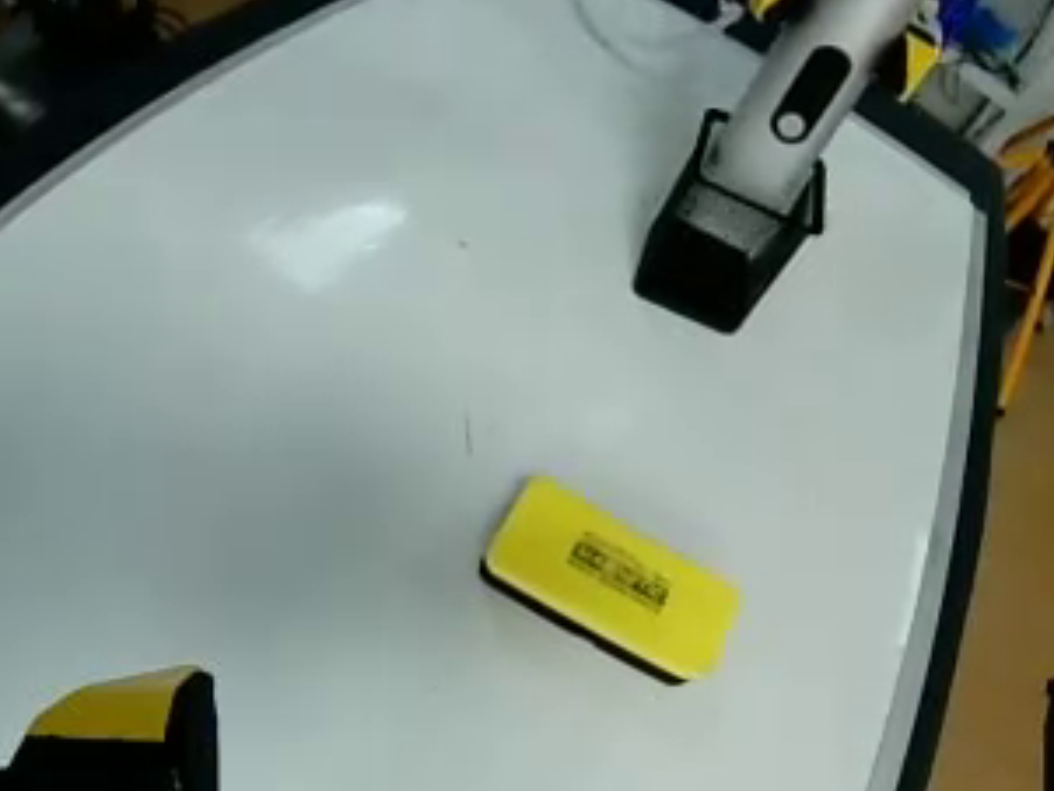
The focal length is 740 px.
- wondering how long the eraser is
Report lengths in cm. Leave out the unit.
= 11.1
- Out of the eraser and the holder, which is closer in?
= eraser
